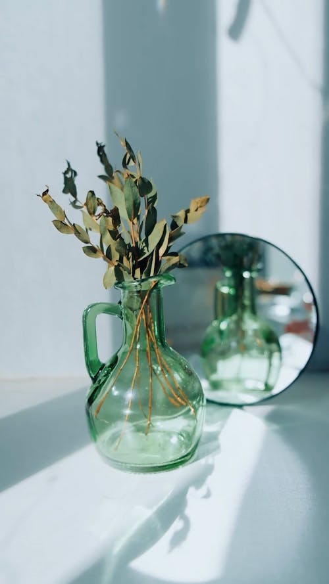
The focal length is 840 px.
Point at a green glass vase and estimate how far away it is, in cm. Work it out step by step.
Location: (142, 386)
Endpoints: (130, 282), (152, 471)
Apparent size = √((152 − 130)² + (471 − 282)²) = 190 px
True size ≈ 16.5 cm
Depth = focal length × true size ÷ apparent size = 840 × 16.5 ÷ 190 = 72.9 cm
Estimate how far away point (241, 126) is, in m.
0.963
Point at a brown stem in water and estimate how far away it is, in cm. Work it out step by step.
Location: (129, 347)
Endpoints: (95, 416), (154, 280)
Apparent size = √((154 − 95)² + (416 − 280)²) = 148 px
True size ≈ 12.9 cm
Depth = focal length × true size ÷ apparent size = 840 × 12.9 ÷ 148 = 73.2 cm
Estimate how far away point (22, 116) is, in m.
0.980
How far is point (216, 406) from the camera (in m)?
0.891
